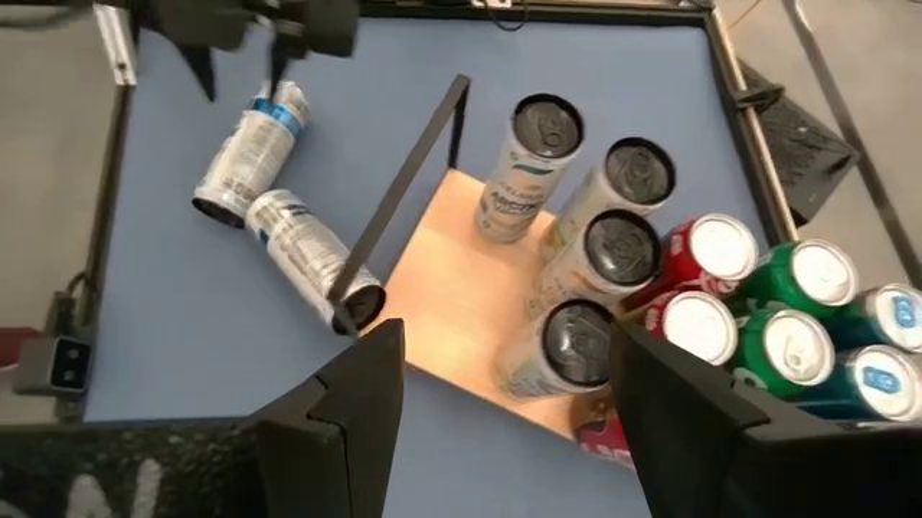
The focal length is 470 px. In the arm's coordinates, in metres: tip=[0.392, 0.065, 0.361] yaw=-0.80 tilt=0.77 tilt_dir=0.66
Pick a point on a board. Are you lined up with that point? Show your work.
Board: at (454, 274)
Where the gripper would land if lowered straight down: (439, 431)
Error right in the picture ≈ 0.009 m
Error up in the picture ≈ 0.139 m
Picture right, in the arm's axes = (cos(yaw), sin(yaw)) = (cos(-0.80), sin(-0.80)) = (0.697, -0.717)
Picture up, in the arm's axes = (-sin(yaw), cos(yaw)) = (0.717, 0.697)
Move = error right × picture right + error up × picture up = 0.009 × (0.697, -0.717) + 0.139 × (0.717, 0.697) = (0.106, 0.090) m
Target = tip + move = (0.392, 0.065) + (0.106, 0.090) = (0.498, 0.155) m
Distance to move = √(0.106² + 0.090²) = 0.139 m
Lined up (within 0.02 m)? 0.139 ≥ 0.02, so no
